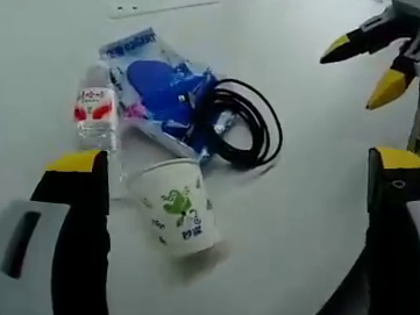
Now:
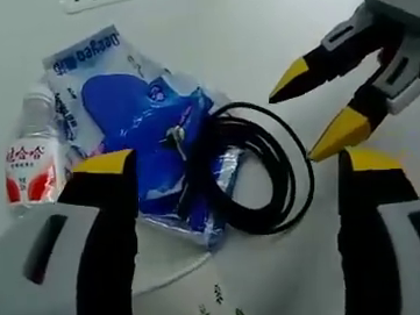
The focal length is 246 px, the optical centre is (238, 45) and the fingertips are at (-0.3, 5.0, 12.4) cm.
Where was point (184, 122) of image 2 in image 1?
[196, 91]
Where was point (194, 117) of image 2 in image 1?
[203, 89]
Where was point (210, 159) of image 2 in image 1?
[209, 115]
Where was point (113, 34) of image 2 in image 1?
[151, 34]
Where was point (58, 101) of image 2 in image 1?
[111, 74]
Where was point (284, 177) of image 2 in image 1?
[261, 132]
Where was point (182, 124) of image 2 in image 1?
[194, 92]
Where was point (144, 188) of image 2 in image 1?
[167, 119]
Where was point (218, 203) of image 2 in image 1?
[213, 141]
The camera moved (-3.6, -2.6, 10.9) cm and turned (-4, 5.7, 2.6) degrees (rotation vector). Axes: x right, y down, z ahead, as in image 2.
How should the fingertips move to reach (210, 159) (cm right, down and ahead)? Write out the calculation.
In image 1: (209, 115)
Lens distortion: too large to triangulate
Estimated depth ~ 17.7 cm
Right of the camera ~ -2.2 cm
Down from the camera ~ 9.0 cm
From the fingertips = (right, down, depth) - fingertips = (-2.2, 9.0, 17.7) - (-0.3, 5.0, 12.4) = (-1.9, 4.0, 5.3) cm
Between the fingers? no
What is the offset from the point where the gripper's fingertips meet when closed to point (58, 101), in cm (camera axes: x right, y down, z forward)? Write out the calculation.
In image 1: (111, 74)
Lens distortion: too large to triangulate
Estimated depth ~ 19.0 cm
Right of the camera ~ -17.7 cm
Down from the camera ~ 5.6 cm
From the fingertips = (right, down, depth) - fingertips = (-17.7, 5.6, 19.0) - (-0.3, 5.0, 12.4) = (-17.4, 0.6, 6.6) cm
Between the fingers? no
